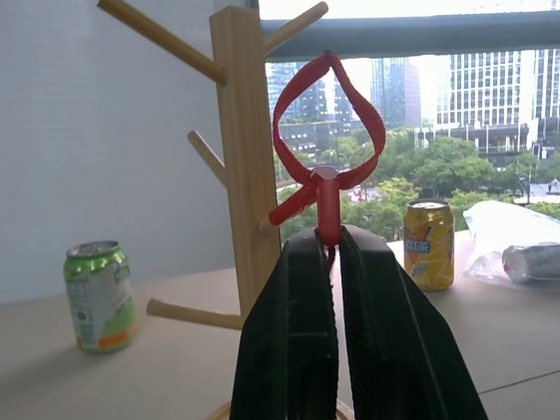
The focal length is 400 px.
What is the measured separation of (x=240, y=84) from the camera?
0.694 feet

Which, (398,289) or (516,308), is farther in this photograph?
(516,308)

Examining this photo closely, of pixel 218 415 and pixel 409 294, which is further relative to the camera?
pixel 218 415

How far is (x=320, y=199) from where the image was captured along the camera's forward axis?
0.098 meters

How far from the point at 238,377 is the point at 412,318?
3.0 centimetres

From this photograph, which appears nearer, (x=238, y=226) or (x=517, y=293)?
(x=238, y=226)

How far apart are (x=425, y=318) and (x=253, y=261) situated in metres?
0.164

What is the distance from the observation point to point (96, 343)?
0.422 meters

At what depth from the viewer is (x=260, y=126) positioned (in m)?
0.217

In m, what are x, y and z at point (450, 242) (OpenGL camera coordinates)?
(0.220, -0.043, -0.503)

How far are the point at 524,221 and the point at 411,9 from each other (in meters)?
0.552

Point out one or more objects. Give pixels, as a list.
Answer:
- red keychain (322,141)

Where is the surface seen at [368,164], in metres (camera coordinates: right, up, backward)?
(0.025, 0.013, -0.111)

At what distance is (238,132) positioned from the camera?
0.216 m

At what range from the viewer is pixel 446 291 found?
0.518 metres

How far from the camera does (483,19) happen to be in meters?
0.911

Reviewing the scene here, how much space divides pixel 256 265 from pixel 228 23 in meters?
0.131

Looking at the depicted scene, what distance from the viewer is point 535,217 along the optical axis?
0.609 metres
